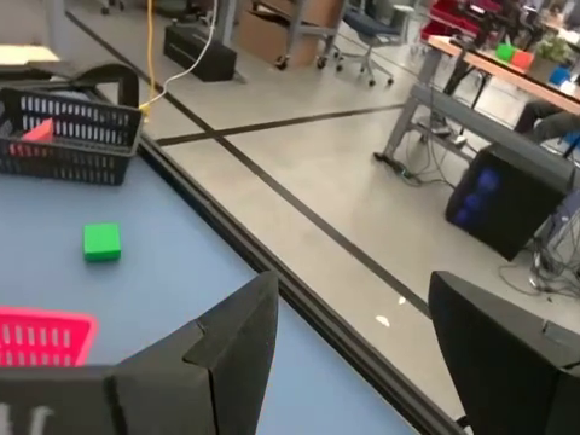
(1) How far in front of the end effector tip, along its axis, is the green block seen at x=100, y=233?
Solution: About 9.1 inches
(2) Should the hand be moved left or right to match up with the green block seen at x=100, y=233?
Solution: Left
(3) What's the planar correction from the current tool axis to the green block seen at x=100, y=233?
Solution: 8.1 inches to the left and 3.2 inches down
